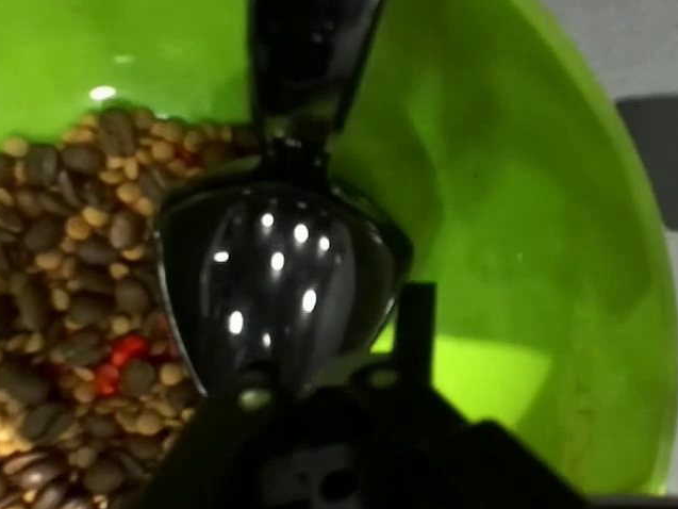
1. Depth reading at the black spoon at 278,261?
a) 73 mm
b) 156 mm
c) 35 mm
b)
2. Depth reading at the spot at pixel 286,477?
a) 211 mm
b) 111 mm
b)
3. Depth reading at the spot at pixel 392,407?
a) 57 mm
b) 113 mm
b)
